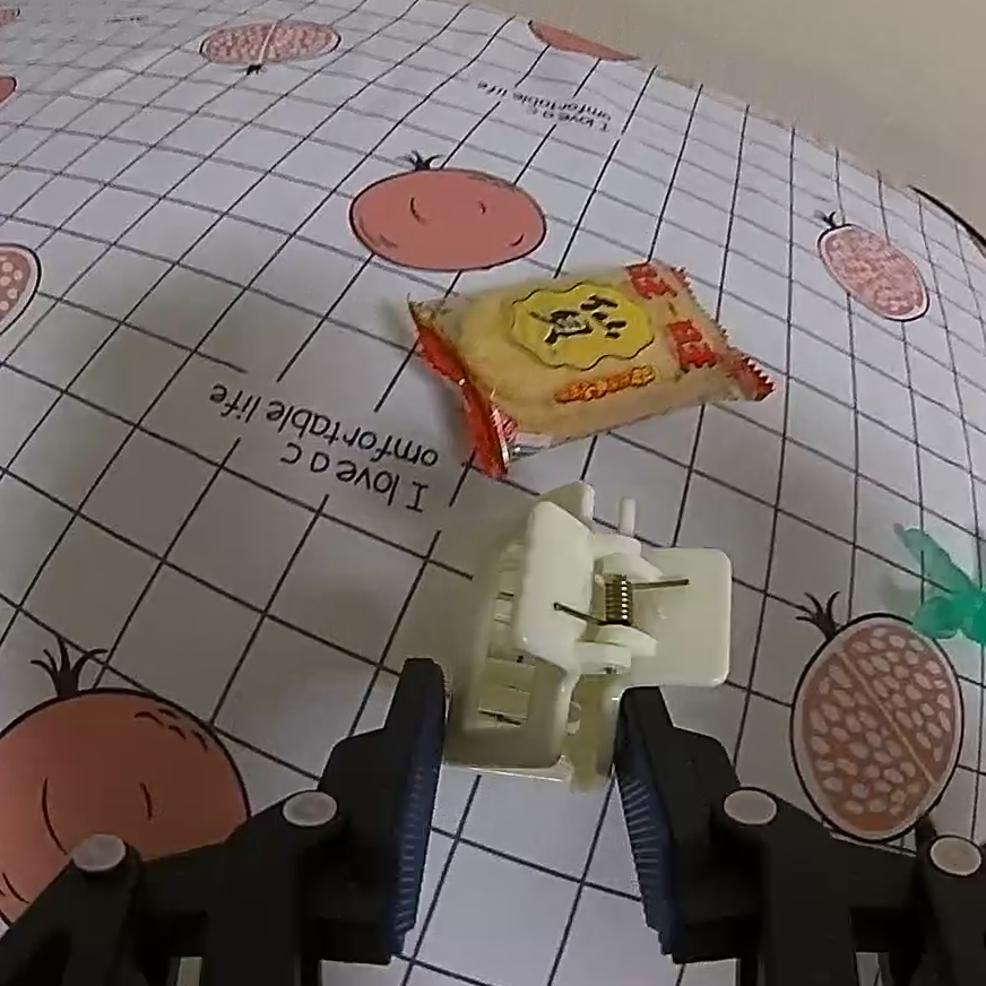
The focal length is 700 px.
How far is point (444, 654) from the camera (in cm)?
15.0
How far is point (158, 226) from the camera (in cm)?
19.7
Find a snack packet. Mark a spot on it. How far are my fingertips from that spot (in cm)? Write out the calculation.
Where the fingertips would meet: pixel (519, 684), depth: about 13.1 cm
Snack packet: pixel (551, 359), depth: about 16.6 cm
Forward = object depth - fingertip depth = 16.6 - 13.1 = 3.5 cm
Right of the fingertips: about 0.8 cm
Down from the fingertips: about -7.0 cm
Straight-line distance = sqrt(forward^2 + right^2 + down^2) = sqrt(3.5^2 + 0.8^2 + (-7.0)^2) = 7.9 cm
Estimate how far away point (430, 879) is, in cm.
12.5
